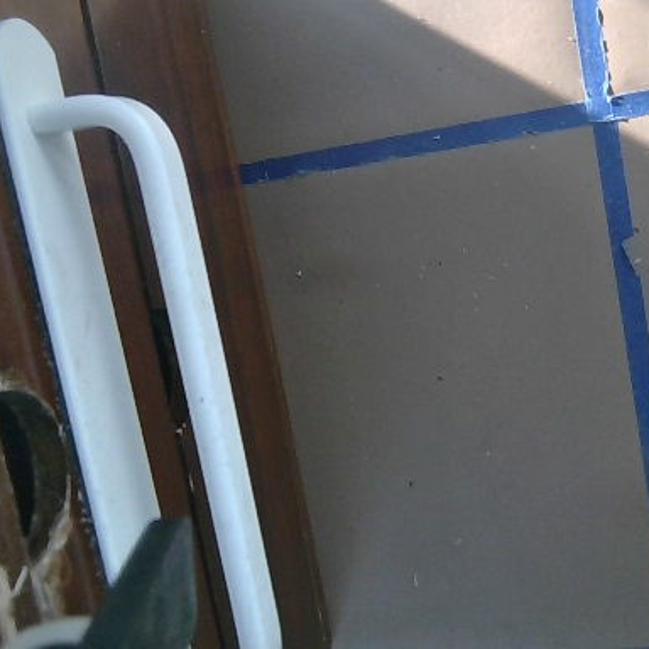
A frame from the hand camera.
Query: Across and up/down, how far is the white bar handle from where the TCP is pointing?
Result: 3.5 inches to the left, 3.3 inches up
Query: Quick one: depth of the white bar handle?
Result: about 7.3 inches
